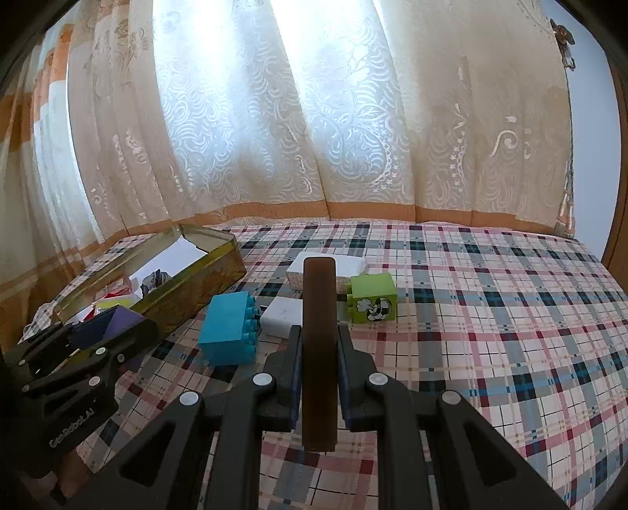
> Across, is the lime green cube near (371, 294) bigger than 2 cm? Reply YES or NO.
YES.
> At what distance from the camera does the lime green cube near (371, 294) appear, in cm? Roughly is fine.
Approx. 20 cm.
> Where along the depth axis is the white box near (347, 266), counting from the camera, in cm? Roughly is fine.
Approx. 24 cm.
